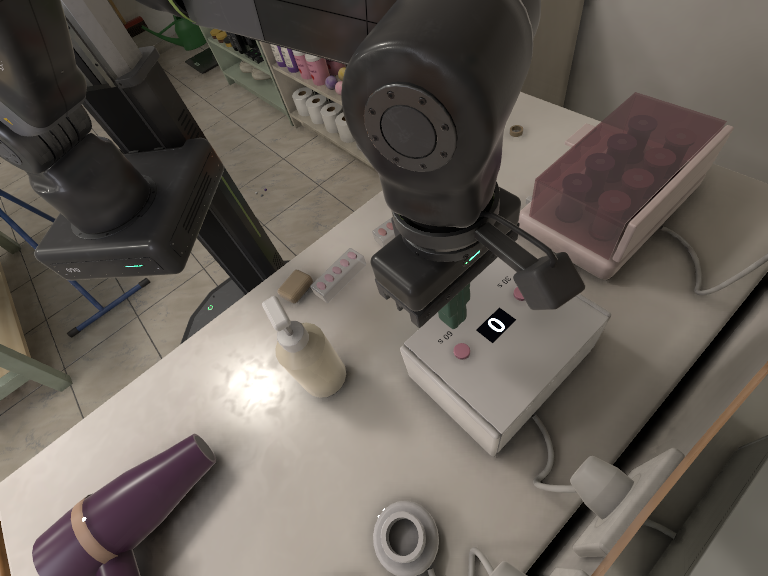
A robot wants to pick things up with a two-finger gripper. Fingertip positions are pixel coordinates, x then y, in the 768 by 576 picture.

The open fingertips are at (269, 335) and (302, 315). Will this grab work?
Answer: Yes

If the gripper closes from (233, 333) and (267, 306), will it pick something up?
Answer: No

